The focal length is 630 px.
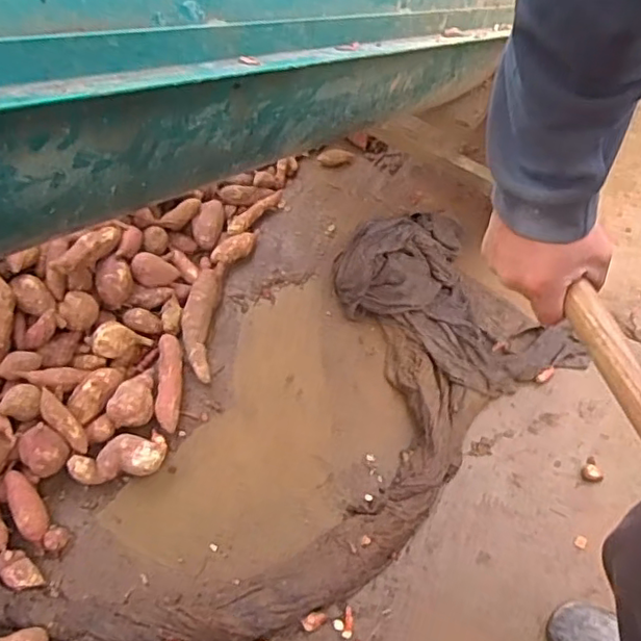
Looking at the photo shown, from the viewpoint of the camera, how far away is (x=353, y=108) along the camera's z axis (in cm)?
93.5

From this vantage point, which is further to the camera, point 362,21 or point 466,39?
point 466,39

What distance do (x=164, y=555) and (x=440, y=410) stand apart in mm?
616

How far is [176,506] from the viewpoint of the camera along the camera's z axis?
129.0 centimetres

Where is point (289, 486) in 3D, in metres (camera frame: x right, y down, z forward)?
(-0.063, 0.341, 1.301)

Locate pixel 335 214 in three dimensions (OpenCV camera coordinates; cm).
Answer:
(4.1, -28.8, 173.1)

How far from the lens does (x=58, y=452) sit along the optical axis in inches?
49.72

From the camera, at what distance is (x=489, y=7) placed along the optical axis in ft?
3.575

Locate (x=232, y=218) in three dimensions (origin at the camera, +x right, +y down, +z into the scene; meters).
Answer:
(-0.235, -0.274, 1.694)

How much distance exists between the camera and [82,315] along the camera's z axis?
1.431 metres

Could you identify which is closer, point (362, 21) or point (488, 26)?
point (362, 21)

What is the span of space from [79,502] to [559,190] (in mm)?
1151

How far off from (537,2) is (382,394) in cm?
107.9

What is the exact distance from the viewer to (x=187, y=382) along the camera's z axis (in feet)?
4.722

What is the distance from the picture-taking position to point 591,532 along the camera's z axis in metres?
1.216

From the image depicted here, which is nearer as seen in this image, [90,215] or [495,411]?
[90,215]

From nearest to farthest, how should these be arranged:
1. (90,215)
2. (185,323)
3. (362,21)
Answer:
(90,215), (362,21), (185,323)

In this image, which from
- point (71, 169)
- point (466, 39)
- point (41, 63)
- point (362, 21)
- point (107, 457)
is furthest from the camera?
point (107, 457)

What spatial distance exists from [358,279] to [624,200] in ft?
2.755

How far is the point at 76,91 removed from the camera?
50.1 cm

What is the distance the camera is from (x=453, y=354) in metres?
1.422

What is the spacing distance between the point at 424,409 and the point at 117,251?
0.794 metres

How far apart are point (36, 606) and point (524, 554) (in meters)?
0.905
